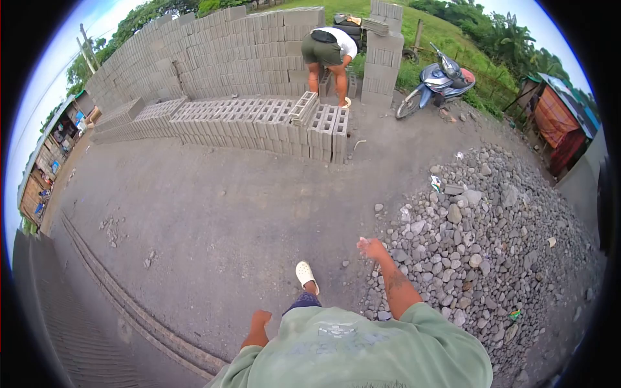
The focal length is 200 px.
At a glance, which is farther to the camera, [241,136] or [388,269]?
[241,136]

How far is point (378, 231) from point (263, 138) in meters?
1.33

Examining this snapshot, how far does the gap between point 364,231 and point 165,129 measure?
9.316 ft

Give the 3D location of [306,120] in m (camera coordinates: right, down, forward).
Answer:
(-0.020, -0.658, 1.448)

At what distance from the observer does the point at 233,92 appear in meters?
2.54

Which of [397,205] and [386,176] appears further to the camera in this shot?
[386,176]

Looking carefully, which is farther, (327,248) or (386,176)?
(386,176)

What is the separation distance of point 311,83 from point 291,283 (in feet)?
6.63

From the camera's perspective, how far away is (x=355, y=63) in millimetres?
2880

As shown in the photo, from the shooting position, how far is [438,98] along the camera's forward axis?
5.797ft

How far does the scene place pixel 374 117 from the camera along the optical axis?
6.976 feet

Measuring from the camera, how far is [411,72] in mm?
2556

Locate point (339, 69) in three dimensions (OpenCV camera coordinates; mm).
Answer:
(315, -1407, 1699)

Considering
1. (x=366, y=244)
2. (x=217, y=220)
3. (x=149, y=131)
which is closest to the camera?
(x=366, y=244)

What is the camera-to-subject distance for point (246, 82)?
7.787 ft

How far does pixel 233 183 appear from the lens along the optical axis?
1788 mm

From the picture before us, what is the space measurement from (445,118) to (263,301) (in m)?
3.08

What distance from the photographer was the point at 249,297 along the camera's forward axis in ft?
4.23

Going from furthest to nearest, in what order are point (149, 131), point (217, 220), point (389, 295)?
point (149, 131) > point (217, 220) > point (389, 295)

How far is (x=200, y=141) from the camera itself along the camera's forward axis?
2.02 m

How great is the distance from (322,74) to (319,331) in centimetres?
289.4

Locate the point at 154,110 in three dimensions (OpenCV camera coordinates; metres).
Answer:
(-2.256, -1.388, 1.986)

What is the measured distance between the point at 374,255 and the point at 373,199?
3.647 feet
